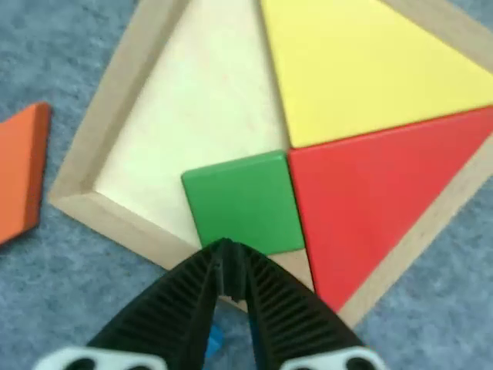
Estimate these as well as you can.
What is the direct line distance between the red triangle seen at x=377, y=193 and the yellow triangle seen at x=361, y=66, in mm? No need to be exact. Answer: roughly 40 mm
To grasp the green square seen at x=244, y=202, what opening width is needed, in mm? No need to be exact. Answer: Roughly 35 mm.
What is the Euclidean distance between the green square seen at x=244, y=202 and the square wooden tray seen at x=104, y=127, in mm? No need to be exact. Answer: Somewhere around 52 mm.
